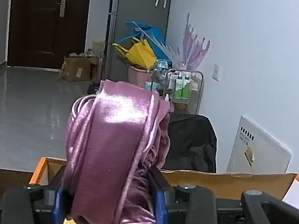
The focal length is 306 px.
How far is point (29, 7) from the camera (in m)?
4.337
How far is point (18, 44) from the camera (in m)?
4.484
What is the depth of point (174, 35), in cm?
258.2
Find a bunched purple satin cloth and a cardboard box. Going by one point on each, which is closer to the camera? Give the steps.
Bunched purple satin cloth: pixel (116, 151), depth ≈ 10.9 cm
Cardboard box: pixel (254, 178), depth ≈ 34.0 cm
Depths: 10.9 < 34.0
Answer: bunched purple satin cloth
